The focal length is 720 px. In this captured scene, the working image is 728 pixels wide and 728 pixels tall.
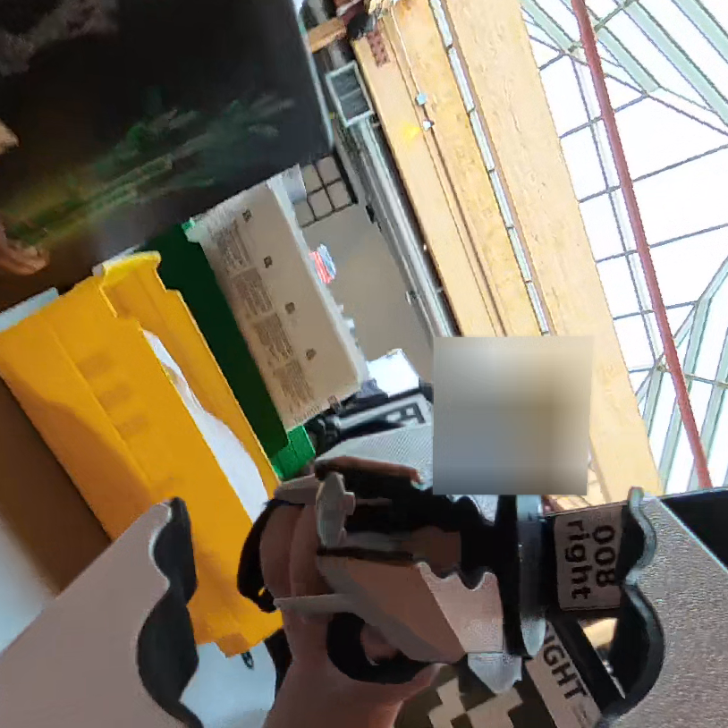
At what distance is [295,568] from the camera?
0.811 ft

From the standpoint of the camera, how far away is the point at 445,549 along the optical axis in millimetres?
238

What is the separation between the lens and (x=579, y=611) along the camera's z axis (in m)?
0.264

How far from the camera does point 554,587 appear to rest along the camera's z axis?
0.893ft

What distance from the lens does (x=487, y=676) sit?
19.9cm

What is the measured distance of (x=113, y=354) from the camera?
0.507 metres

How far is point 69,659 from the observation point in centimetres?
8.6

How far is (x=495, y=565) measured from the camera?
0.236 m

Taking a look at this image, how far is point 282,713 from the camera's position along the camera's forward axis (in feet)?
1.216
